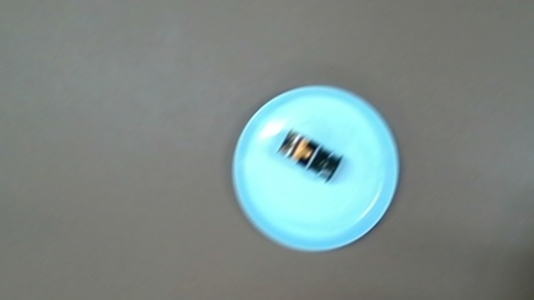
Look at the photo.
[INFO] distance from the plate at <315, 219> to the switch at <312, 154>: 3.1 in
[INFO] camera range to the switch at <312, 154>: 22.0 in
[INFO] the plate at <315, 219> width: 7.4 in
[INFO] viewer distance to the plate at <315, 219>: 23.4 in
